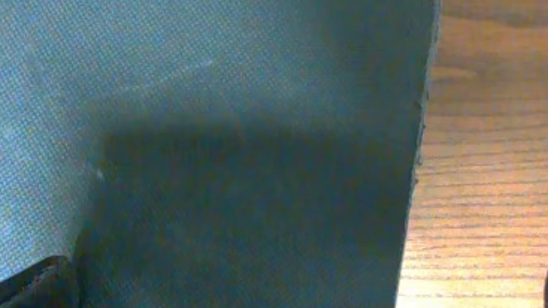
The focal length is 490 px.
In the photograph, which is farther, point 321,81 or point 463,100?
point 463,100

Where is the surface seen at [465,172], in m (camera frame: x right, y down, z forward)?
(0.073, 0.007, 0.182)

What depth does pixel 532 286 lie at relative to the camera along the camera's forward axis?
0.585ft

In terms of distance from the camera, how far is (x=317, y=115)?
0.10 meters

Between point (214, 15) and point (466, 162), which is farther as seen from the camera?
point (466, 162)

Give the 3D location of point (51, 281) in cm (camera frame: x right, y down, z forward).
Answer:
(-4.0, 2.3, 9.3)

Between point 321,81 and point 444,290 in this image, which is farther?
point 444,290

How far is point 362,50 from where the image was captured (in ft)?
0.33

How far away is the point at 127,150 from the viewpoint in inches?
4.08

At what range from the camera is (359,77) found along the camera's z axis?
0.10m

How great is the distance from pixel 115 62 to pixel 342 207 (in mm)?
57

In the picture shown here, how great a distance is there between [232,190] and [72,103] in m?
0.04

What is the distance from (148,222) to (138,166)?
0.038 feet

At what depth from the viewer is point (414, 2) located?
10.0 centimetres

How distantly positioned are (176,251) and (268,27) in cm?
5.0

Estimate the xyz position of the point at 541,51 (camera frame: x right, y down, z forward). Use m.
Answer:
(0.105, -0.040, 0.181)

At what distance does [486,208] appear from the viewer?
18.1 centimetres

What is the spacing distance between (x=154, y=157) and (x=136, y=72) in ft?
0.06

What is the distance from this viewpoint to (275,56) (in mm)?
102

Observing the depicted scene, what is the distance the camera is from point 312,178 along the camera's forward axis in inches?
3.95
